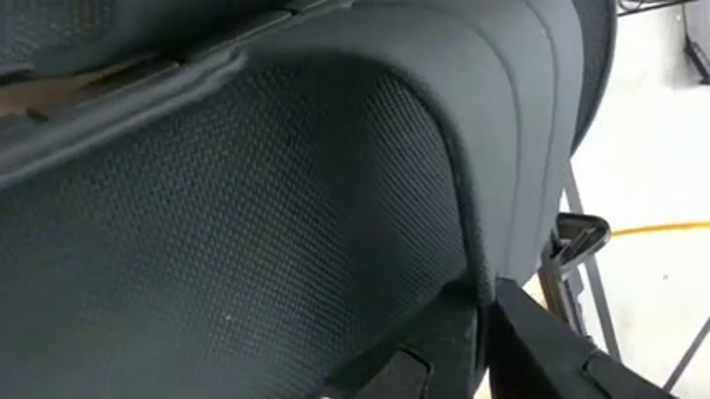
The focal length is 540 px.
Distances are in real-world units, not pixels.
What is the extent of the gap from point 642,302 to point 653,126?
2.489ft

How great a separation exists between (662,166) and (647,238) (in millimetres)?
339

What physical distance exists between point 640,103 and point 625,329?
942 millimetres

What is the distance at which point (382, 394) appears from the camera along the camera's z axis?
0.200 feet

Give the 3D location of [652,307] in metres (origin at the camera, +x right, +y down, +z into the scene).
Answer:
(1.304, 0.475, 2.196)

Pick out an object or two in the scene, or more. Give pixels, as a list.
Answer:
- outer black sandal [208,225]

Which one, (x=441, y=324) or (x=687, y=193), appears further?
(x=687, y=193)

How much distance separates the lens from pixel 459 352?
70mm

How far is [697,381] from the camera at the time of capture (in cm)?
244.7

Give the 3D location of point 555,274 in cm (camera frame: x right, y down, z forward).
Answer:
(17.3, 6.4, 44.4)

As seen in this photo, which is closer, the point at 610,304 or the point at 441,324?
the point at 441,324

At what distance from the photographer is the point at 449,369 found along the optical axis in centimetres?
6.6

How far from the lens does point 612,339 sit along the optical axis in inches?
80.06

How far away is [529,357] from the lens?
0.224 ft

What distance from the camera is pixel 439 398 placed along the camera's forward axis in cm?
5.9

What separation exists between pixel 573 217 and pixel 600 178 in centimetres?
167.2

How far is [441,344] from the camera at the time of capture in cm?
7.4
